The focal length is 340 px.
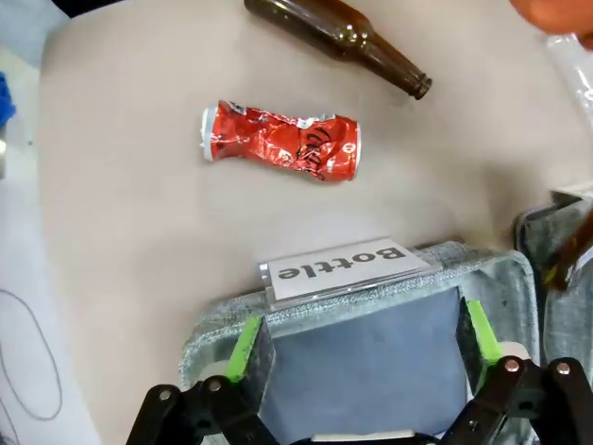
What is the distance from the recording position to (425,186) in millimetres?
327

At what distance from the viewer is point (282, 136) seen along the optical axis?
267 millimetres

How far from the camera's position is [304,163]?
0.891 feet

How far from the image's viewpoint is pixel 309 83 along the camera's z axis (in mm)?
316

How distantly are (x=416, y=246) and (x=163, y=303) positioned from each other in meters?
0.241

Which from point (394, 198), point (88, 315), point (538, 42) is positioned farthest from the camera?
point (538, 42)

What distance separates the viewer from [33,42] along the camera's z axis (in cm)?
26.9

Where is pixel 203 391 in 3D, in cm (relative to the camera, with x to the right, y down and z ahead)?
(-2.9, 5.3, 9.6)

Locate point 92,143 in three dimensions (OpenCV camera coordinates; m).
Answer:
(-0.191, -0.074, 0.275)

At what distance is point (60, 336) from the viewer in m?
0.255

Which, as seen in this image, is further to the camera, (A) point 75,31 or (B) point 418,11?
(B) point 418,11

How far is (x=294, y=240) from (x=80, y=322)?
0.694 ft

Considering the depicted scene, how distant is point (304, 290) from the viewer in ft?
0.761

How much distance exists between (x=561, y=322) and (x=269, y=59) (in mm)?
381

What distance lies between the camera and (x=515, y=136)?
0.358 metres

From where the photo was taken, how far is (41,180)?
26.3 cm

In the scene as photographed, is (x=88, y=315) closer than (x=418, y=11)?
Yes

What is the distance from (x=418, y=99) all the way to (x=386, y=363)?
25.5 centimetres

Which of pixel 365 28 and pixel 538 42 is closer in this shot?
pixel 365 28

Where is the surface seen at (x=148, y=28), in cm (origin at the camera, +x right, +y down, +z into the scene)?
(-15.3, -20.1, 29.3)

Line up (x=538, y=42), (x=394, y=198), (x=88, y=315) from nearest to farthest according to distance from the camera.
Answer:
(x=88, y=315), (x=394, y=198), (x=538, y=42)

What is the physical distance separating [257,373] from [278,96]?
260mm

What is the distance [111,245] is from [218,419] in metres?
0.238
